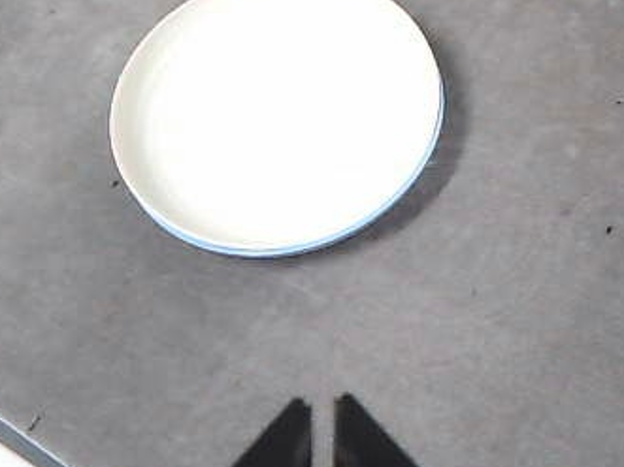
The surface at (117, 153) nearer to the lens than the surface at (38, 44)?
yes
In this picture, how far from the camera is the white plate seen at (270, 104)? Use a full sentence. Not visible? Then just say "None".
The picture puts the white plate seen at (270, 104) at a depth of 0.540 m.
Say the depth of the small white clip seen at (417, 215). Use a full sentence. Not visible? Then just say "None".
None
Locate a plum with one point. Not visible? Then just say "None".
None
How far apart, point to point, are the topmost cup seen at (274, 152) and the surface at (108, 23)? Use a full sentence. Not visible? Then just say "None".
None
